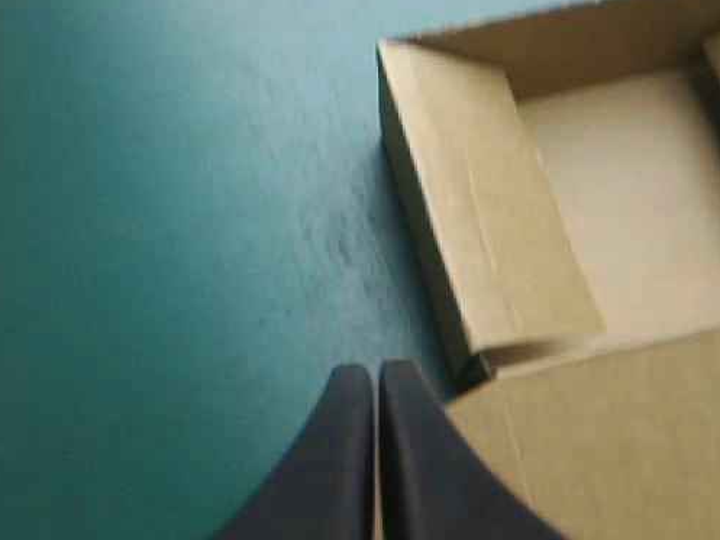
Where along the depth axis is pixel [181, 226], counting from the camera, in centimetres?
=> Looks like 43.0 centimetres.
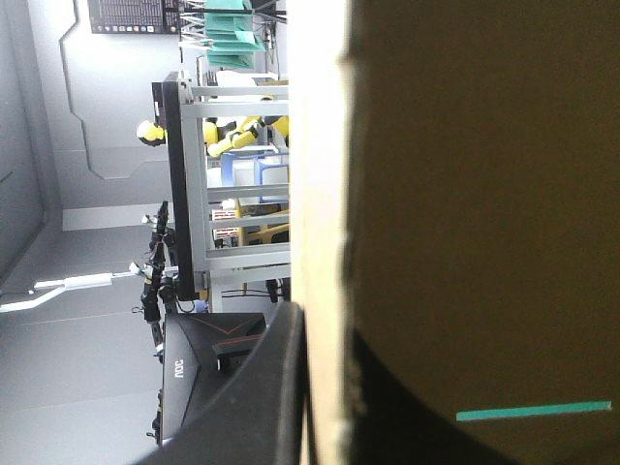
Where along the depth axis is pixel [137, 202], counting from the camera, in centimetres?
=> Looks like 489.3 centimetres.
